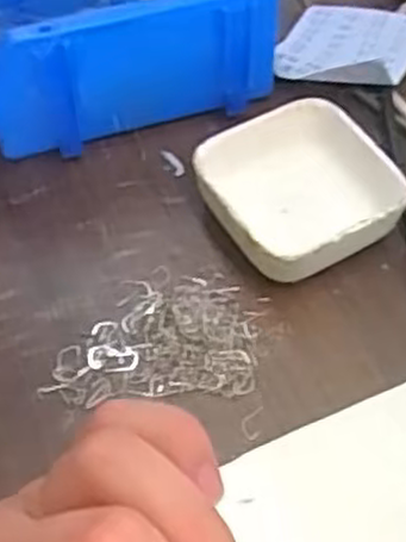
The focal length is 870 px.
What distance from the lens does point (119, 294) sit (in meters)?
0.40

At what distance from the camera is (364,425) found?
359 mm

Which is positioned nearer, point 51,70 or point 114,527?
point 114,527

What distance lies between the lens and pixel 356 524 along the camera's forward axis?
0.33 metres

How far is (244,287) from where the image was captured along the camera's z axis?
1.332 feet

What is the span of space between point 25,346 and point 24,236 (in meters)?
0.06

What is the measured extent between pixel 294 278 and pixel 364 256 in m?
0.04

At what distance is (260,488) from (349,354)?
0.08 metres

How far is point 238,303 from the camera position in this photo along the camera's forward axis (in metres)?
0.40

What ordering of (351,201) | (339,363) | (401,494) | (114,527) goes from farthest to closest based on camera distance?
1. (351,201)
2. (339,363)
3. (401,494)
4. (114,527)

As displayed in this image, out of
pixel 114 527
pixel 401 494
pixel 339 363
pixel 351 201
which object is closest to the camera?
pixel 114 527

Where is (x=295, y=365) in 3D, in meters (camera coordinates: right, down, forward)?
(0.041, 0.042, 0.383)

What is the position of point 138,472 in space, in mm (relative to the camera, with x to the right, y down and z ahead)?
(-14, 44, 192)

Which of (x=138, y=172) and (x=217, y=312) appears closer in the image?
(x=217, y=312)

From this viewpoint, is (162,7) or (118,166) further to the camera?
(118,166)

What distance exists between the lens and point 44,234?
0.43 metres

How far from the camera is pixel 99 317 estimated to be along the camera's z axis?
1.299ft

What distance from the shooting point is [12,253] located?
42.4 cm

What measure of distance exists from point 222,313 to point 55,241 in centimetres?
9.5

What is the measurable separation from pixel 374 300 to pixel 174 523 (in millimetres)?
239

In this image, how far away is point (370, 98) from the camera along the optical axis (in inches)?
18.42

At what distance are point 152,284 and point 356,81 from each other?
0.541ft

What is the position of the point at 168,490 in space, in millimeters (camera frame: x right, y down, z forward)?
(-7, 48, 192)
